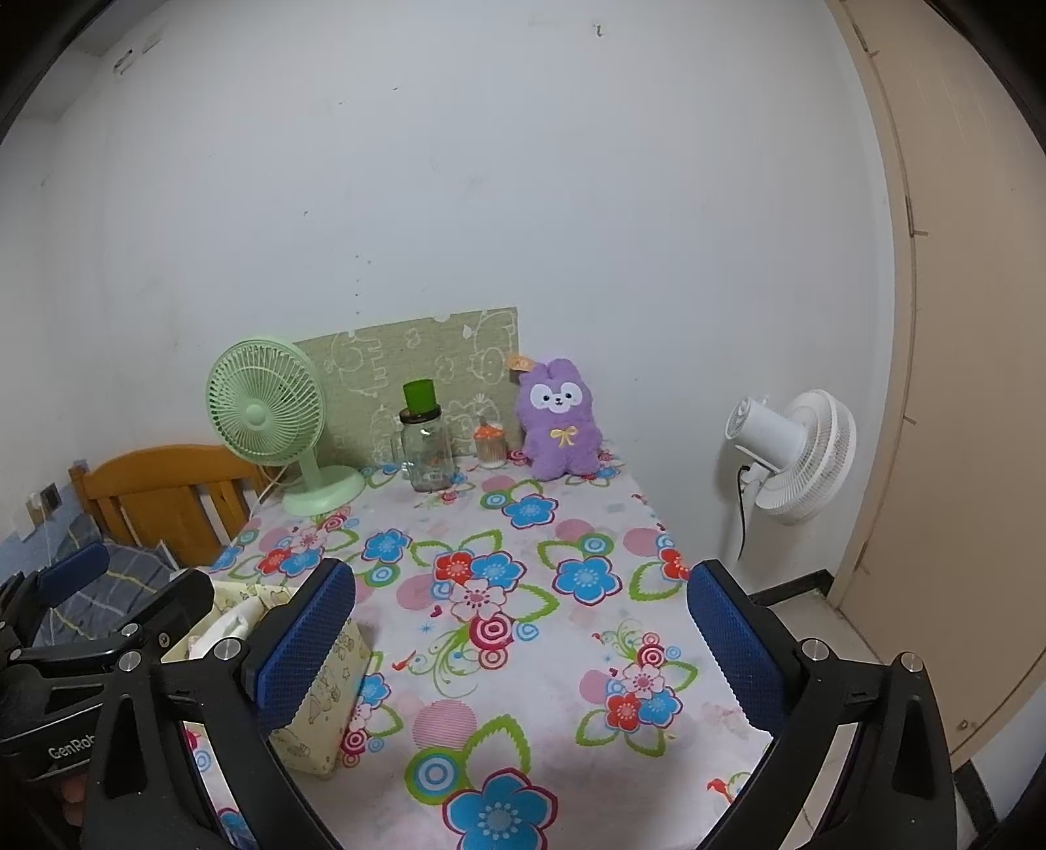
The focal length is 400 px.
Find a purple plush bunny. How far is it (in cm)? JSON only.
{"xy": [554, 405], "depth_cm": 69.0}
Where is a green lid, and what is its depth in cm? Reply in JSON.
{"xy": [419, 393], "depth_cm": 63.7}
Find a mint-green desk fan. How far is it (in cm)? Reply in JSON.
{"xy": [267, 408], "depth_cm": 52.3}
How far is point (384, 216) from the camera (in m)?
0.63
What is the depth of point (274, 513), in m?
0.66
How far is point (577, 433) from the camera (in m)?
0.68
